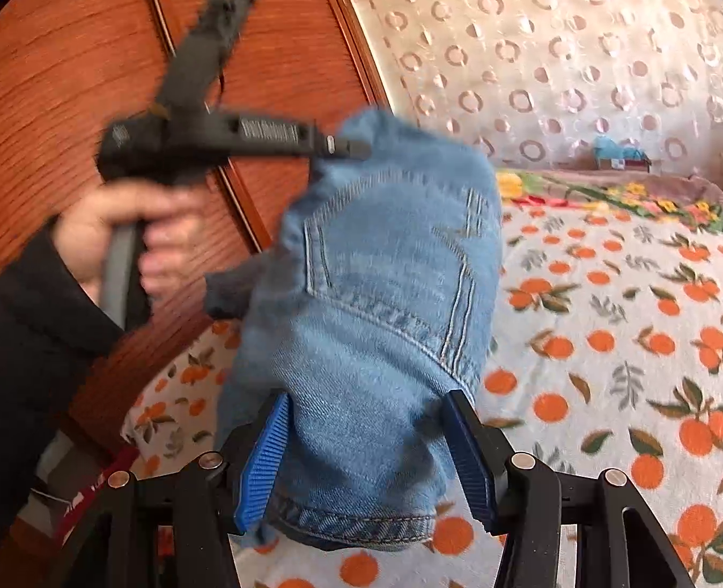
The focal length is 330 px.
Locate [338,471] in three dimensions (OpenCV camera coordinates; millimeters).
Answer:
(-8, 60, 105)

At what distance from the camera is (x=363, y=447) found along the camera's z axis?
0.356 feet

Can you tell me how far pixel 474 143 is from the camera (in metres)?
1.921

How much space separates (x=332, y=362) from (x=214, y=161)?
4.83 inches

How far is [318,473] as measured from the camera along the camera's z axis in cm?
10.7

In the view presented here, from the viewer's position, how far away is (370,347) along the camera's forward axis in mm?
122

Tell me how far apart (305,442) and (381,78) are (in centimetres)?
239.7

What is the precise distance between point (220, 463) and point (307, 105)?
3.500 feet

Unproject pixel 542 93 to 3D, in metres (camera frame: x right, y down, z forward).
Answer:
(1.007, -1.147, 1.473)

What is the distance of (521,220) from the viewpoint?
1.265 feet

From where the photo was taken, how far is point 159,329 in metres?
0.670

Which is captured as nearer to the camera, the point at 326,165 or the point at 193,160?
the point at 193,160

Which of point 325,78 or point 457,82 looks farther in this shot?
point 457,82

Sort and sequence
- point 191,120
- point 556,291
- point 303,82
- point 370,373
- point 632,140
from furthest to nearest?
point 632,140
point 303,82
point 556,291
point 191,120
point 370,373

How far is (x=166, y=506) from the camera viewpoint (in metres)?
0.059

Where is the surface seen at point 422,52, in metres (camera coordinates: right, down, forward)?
(0.372, -1.507, 1.705)

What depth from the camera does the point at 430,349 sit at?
0.126 metres

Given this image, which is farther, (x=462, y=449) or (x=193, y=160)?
(x=193, y=160)

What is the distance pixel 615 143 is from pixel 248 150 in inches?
80.37

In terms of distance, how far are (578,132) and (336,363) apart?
6.799 ft

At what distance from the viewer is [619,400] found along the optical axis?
161mm

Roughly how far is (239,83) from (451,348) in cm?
90.8

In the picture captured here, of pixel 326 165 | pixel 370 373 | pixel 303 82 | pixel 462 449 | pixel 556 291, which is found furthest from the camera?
pixel 303 82
